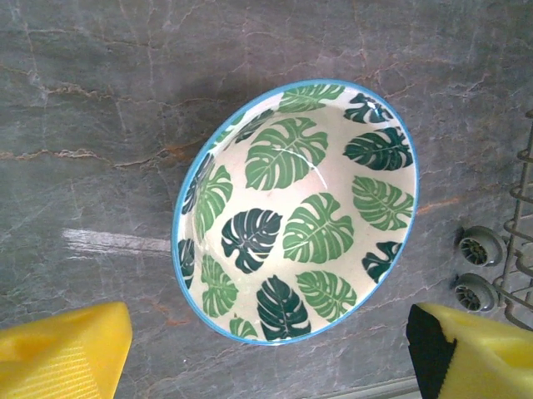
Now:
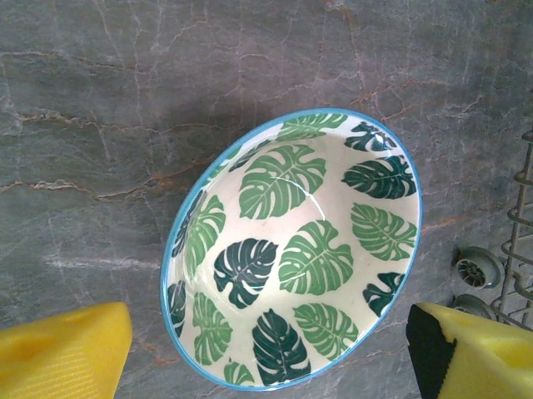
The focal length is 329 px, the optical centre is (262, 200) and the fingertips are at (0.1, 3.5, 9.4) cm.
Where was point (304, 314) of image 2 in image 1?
[306, 280]
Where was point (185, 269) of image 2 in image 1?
[194, 229]
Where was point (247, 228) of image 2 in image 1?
[253, 198]
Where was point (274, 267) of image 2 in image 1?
[278, 237]
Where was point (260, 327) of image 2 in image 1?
[264, 291]
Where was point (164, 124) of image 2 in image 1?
[175, 98]
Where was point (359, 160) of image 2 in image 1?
[358, 133]
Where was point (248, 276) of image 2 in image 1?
[254, 244]
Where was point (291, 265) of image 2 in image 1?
[295, 236]
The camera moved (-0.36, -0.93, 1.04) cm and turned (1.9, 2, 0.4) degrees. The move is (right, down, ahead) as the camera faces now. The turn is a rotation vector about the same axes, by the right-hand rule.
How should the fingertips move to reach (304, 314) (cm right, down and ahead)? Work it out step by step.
Same point in image 1: (306, 280)
Lens distortion: small
Without the rotation = (306, 280) rotated by (-1.9, -2, -0.4) degrees = (295, 291)
Disparity in y = 291 - 314 = -23 px
Pixels from centre = 291 - 200 = 91 px
Depth = (focal length * move down - pixels from centre * move ahead) / disparity = (329 * (-0.93) - 91 * 1.04) / (-23) = (-305.97 - 94.64) / (-23) = -400.61 / (-23) = 17.4 cm
Right of the camera = (x - centre x) * depth / focal length = (304 - 262) * 17.4 / 329 = 2.2 cm
Down from the camera = (y - centre y) * depth / focal length = (314 - 200) * 17.4 / 329 = 6.0 cm
Offset = (right, down, depth) - fingertips = (2.2, 6.0, 17.4) - (0.1, 3.5, 9.4) = (2.1, 2.5, 8.0) cm
Between the fingers? no
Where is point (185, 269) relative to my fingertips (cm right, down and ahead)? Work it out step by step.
Same point in image 1: (194, 229)
Lens distortion: small
Without the rotation = (194, 229) rotated by (-1.9, -2, -0.4) degrees = (182, 241)
Disparity in y = 241 - 269 = -28 px
Pixels from centre = 241 - 200 = 41 px
Depth = (focal length * move down - pixels from centre * move ahead) / disparity = (329 * (-0.93) - 41 * 1.04) / (-28) = (-305.97 - 42.64) / (-28) = -348.61 / (-28) = 12.5 cm
Right of the camera = (x - centre x) * depth / focal length = (185 - 262) * 12.5 / 329 = -2.9 cm
Down from the camera = (y - centre y) * depth / focal length = (269 - 200) * 12.5 / 329 = 2.6 cm
Offset = (right, down, depth) - fingertips = (-2.9, 2.6, 12.5) - (0.1, 3.5, 9.4) = (-3.0, -0.9, 3.1) cm
Between the fingers? no
